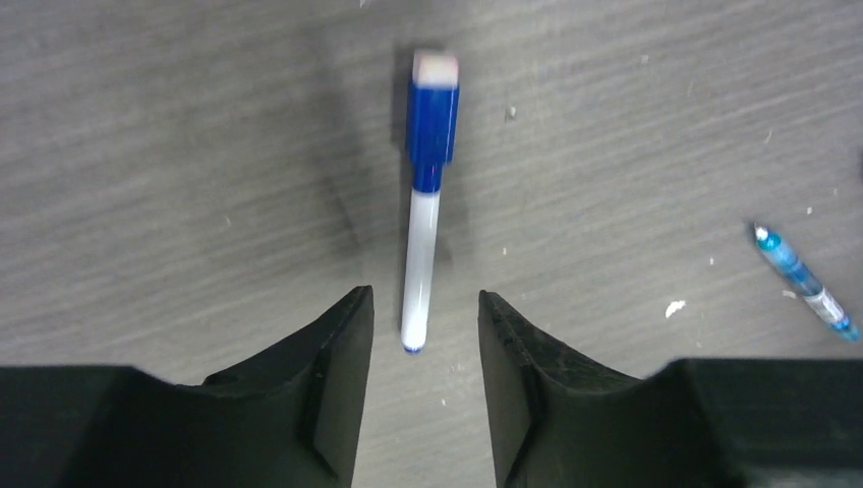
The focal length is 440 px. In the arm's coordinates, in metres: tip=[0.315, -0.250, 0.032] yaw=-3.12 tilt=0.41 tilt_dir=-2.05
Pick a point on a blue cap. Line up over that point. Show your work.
Blue cap: at (433, 122)
Going straight down, the gripper lands at: (417, 278)
Gap right in the image ≈ 0.004 m
Gap up in the image ≈ 0.059 m
Image right, in the arm's axes = (cos(yaw), sin(yaw)) = (cos(-3.12), sin(-3.12)) = (-1.000, -0.022)
Image up, in the arm's axes = (-sin(yaw), cos(yaw)) = (0.022, -1.000)
Move = gap right · image right + gap up · image up = 0.004 · (-1.000, -0.022) + 0.059 · (0.022, -1.000) = (-0.003, -0.059) m
Target = tip + move = (0.315, -0.250) + (-0.003, -0.059) = (0.312, -0.309) m
Distance to move = √((-0.003)² + (-0.059)²) = 0.059 m
Lined up before moving (within 0.02 m)? 0.059 ≥ 0.02, so no
